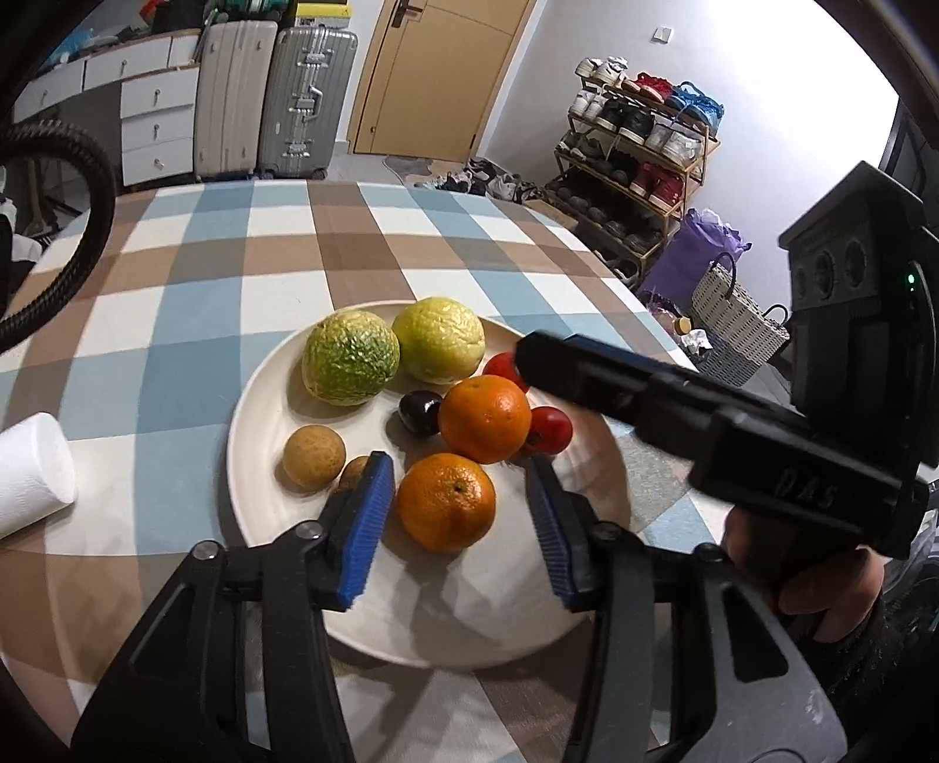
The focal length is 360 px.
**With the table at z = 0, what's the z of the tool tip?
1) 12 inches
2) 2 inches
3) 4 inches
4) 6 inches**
2) 2 inches

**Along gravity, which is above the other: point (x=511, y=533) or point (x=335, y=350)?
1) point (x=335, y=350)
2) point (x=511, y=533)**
1) point (x=335, y=350)

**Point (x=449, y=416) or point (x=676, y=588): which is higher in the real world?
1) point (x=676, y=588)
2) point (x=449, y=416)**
1) point (x=676, y=588)

